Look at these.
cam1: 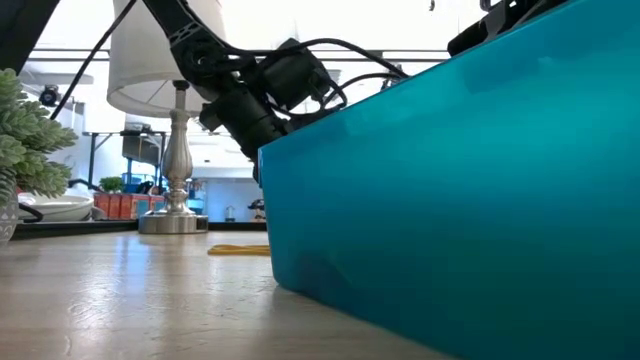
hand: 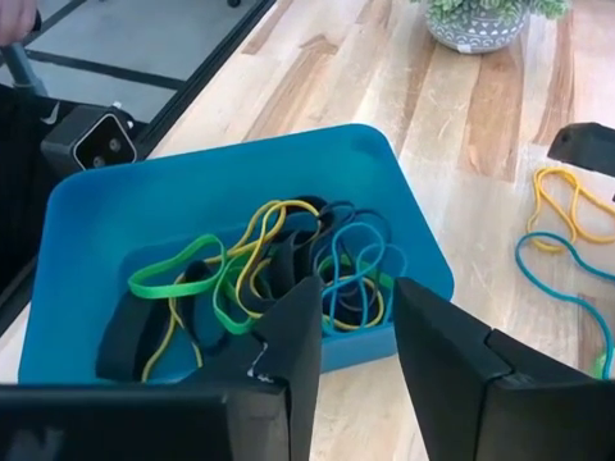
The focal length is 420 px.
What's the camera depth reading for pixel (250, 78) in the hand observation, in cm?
38.8 centimeters.
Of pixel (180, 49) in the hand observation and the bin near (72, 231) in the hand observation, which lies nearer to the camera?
The bin near (72, 231) in the hand observation.
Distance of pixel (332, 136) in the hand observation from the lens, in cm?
24.7 centimeters.
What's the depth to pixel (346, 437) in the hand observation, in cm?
21.1 centimeters.
